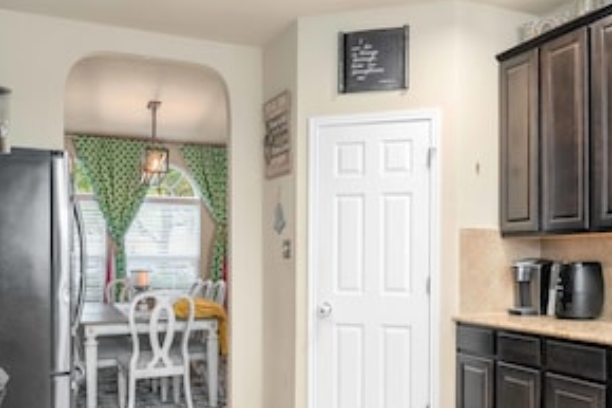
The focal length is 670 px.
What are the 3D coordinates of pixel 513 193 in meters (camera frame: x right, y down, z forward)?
(1.17, -0.06, 3.65)

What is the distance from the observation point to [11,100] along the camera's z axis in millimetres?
4306

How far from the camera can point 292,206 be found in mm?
4204

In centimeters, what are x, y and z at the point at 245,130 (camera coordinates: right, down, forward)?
(-38, -49, 477)

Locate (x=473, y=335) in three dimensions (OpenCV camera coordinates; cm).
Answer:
(90, 70, 345)

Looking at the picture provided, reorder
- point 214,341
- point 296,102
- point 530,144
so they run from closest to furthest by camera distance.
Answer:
point 530,144 → point 296,102 → point 214,341

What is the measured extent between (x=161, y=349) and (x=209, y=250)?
4.23 meters

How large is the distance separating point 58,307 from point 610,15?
292 cm

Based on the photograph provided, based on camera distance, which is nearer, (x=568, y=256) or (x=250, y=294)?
(x=568, y=256)

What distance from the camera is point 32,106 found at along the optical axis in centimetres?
433

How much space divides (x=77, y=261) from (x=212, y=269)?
226 inches

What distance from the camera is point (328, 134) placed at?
4050mm

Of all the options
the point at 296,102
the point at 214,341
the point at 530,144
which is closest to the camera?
the point at 530,144

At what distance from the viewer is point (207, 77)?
19.9 ft

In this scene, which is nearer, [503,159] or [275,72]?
[503,159]

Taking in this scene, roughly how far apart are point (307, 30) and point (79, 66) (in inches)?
99.3

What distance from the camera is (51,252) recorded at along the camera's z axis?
335 centimetres

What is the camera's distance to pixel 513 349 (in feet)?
10.4

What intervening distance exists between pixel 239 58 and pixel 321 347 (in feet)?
6.86

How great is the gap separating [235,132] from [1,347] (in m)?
2.09

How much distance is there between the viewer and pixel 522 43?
3.62 meters

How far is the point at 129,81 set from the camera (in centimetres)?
640

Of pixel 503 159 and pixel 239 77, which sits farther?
pixel 239 77
